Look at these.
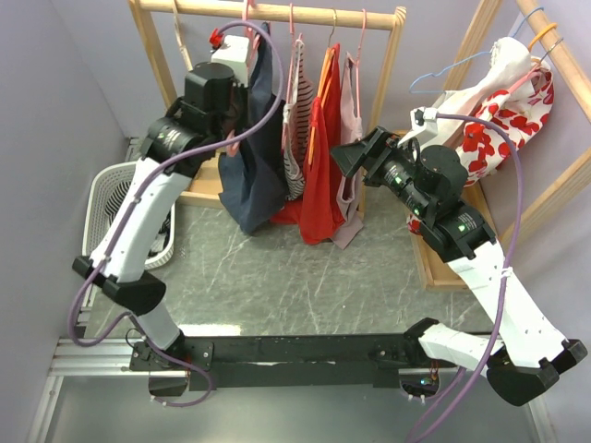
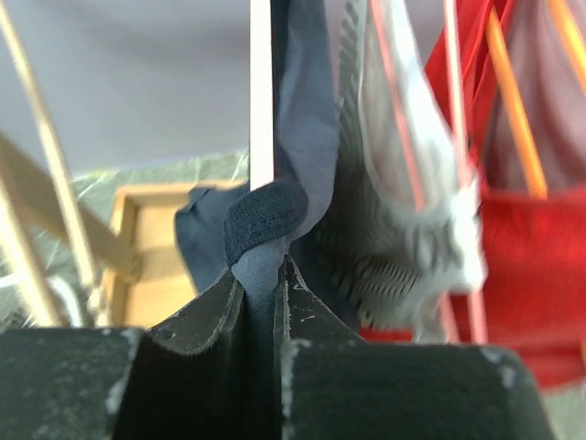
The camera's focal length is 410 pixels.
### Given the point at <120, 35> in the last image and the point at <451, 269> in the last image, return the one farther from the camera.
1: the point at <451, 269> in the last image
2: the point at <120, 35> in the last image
2: the point at <120, 35> in the last image

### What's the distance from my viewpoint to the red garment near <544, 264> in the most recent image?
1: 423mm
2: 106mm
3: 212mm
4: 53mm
3: 212mm

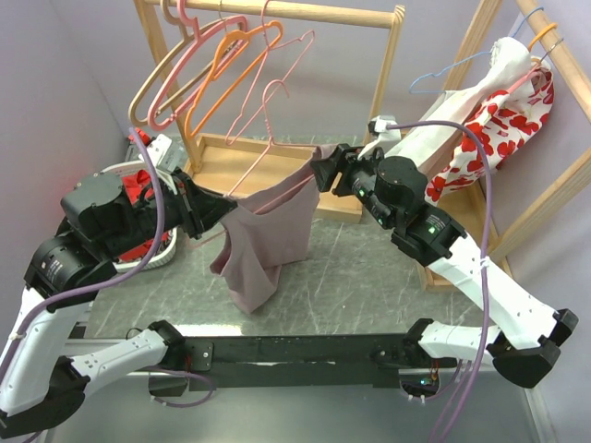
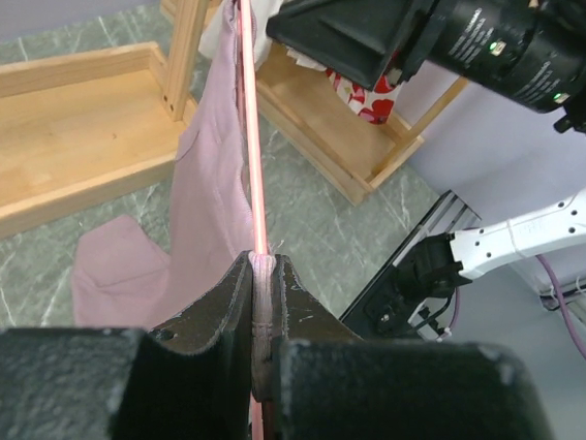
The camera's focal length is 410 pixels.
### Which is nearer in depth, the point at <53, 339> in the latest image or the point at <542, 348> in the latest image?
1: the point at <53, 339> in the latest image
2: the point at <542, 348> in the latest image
1: the point at <53, 339> in the latest image

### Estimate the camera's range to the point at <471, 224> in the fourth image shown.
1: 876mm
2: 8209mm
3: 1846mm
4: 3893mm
1: 876mm

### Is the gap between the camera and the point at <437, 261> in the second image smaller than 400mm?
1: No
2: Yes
2: Yes

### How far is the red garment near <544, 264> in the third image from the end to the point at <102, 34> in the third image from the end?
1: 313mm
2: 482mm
2: 482mm

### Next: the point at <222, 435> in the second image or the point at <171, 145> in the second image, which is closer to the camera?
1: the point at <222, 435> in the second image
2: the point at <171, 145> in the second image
1: the point at <222, 435> in the second image

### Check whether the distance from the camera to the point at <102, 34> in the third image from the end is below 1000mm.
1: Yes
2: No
1: Yes

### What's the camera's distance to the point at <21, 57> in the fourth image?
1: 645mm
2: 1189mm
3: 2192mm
1: 645mm

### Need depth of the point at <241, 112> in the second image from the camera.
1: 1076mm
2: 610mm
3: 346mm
2: 610mm

